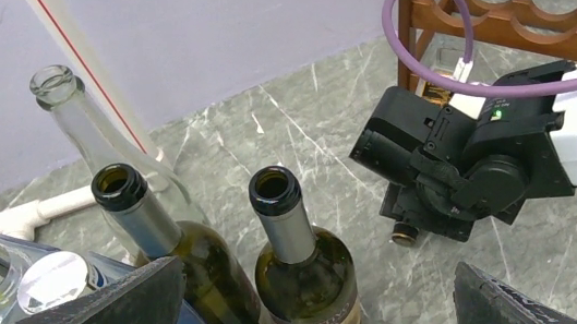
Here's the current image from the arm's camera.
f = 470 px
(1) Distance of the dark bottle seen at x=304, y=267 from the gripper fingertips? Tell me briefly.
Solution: approx 174 mm
